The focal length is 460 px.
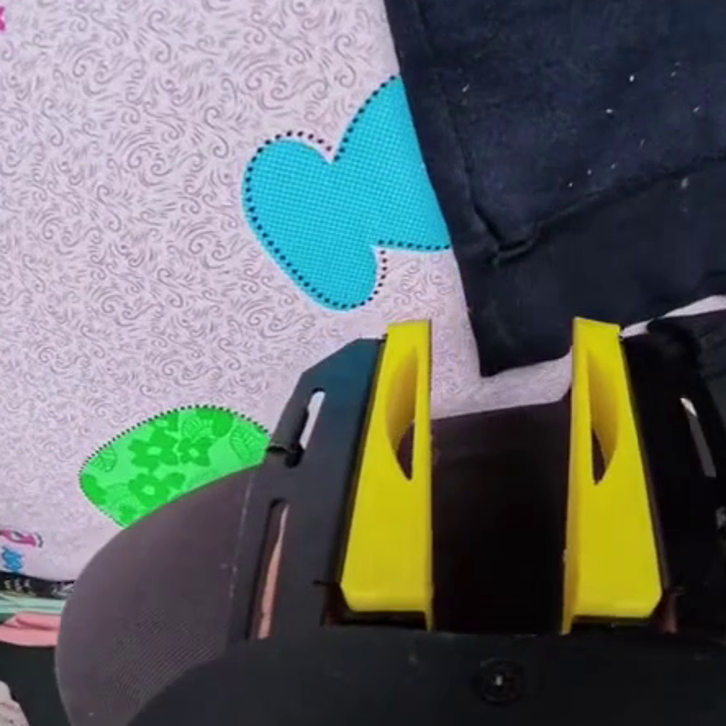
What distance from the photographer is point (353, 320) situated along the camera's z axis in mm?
274

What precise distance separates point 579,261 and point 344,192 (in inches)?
5.45

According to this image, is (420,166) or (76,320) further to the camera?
(76,320)

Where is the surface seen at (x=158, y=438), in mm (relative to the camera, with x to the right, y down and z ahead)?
(-152, 55, 329)

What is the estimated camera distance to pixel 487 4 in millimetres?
160

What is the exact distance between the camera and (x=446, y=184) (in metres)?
0.218

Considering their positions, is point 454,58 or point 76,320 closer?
point 454,58

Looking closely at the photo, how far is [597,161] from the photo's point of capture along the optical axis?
20.3cm

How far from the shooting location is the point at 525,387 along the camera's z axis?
1.038ft

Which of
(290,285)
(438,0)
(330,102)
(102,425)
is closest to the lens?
(438,0)

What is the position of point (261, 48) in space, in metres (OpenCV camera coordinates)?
(-0.054, -0.138, 0.181)

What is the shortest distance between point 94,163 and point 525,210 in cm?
22.7

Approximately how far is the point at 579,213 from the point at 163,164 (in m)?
0.220

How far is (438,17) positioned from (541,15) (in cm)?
4.7

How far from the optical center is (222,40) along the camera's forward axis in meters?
0.177

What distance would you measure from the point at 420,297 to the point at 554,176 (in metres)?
0.102

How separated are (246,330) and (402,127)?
0.144 meters

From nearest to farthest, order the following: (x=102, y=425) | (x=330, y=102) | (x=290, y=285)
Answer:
1. (x=330, y=102)
2. (x=290, y=285)
3. (x=102, y=425)

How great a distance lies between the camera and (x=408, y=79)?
186mm

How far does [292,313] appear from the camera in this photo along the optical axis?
26.9 centimetres

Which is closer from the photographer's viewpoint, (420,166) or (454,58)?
(454,58)

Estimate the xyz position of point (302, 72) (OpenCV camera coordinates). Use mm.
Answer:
(-34, -130, 189)

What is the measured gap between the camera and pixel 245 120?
0.202m
